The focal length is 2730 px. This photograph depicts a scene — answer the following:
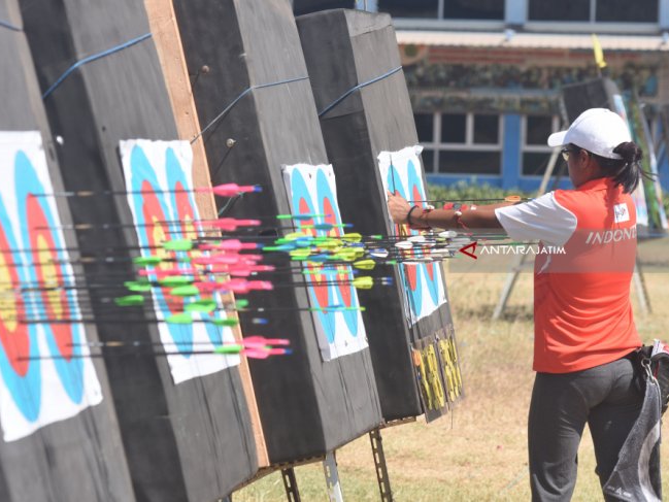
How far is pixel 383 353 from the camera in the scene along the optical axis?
12.9 meters

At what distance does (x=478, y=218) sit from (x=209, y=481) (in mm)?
2329

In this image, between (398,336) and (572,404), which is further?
(398,336)

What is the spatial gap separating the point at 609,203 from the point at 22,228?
168 inches

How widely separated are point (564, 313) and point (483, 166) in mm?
50863

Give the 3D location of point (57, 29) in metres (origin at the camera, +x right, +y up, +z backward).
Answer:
(-0.77, 0.61, -7.54)

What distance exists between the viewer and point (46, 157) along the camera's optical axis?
23.4 feet

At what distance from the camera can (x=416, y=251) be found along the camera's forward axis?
11651 mm

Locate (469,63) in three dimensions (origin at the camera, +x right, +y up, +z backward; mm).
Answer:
(2968, 4124, -60018)

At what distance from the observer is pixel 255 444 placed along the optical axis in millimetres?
9702

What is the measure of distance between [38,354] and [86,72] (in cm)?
121

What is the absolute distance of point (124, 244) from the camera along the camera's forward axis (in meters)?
7.71

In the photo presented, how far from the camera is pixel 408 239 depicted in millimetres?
10056

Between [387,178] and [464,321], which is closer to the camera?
[387,178]

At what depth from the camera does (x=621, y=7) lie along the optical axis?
63.1 m

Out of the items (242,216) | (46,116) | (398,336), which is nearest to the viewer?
(46,116)

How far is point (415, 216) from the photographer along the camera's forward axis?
35.4ft

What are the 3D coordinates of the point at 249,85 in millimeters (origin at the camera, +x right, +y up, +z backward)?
(-310, 609, -10022)

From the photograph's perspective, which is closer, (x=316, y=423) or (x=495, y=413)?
(x=316, y=423)

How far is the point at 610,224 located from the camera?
1055cm

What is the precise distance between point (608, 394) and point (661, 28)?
52249mm

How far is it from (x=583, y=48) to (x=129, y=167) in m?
50.8

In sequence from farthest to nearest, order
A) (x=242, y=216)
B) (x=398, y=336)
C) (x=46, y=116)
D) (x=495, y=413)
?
(x=495, y=413)
(x=398, y=336)
(x=242, y=216)
(x=46, y=116)
